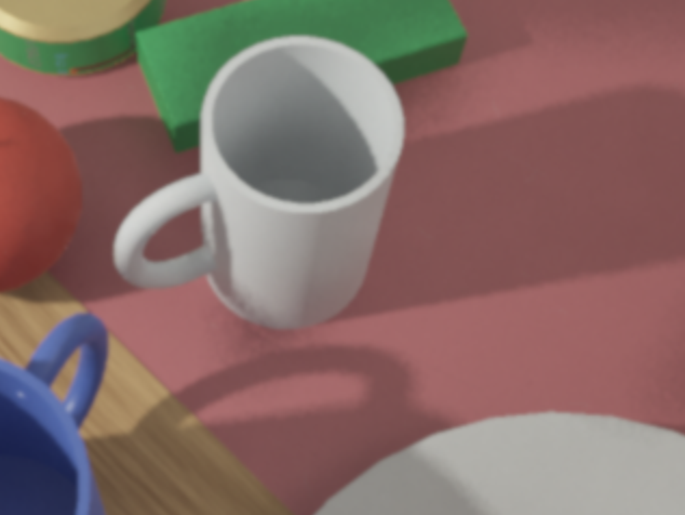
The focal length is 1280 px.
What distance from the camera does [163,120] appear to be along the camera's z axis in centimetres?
53.2

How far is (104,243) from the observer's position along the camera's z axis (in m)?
0.511

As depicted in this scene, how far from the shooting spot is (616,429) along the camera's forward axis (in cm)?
47.5

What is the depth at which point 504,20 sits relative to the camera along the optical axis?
57.3 centimetres

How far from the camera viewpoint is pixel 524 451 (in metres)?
0.472

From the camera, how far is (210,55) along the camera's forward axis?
1.714 feet

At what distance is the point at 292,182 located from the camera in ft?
1.725

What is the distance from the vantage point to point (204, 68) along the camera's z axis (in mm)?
520
